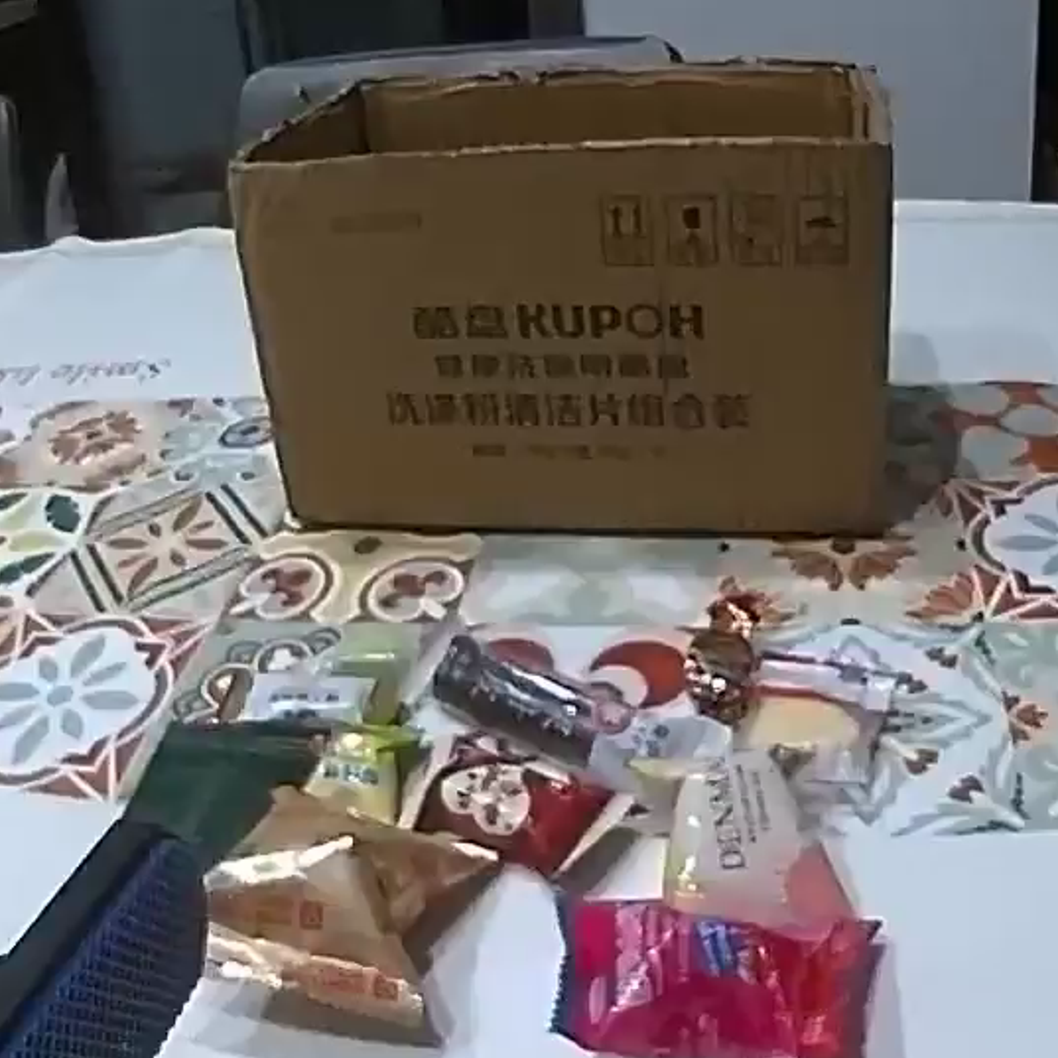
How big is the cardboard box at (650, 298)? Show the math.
Physical size ≈ 22.8 cm
Edges: (249, 298), (887, 298)
Apparent size = 887 − 249 = 638 px
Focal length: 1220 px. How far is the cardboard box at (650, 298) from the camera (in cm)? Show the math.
Distance from the camera = focal length × physical size ÷ apparent size = 1220 × 22.8 ÷ 638 = 43.6 cm
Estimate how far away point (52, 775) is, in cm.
34.5
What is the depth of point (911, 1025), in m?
0.27
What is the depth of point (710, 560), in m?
0.45
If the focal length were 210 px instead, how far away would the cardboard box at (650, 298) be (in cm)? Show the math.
Distance from the camera = focal length × physical size ÷ apparent size = 210 × 22.8 ÷ 638 = 7.5 cm
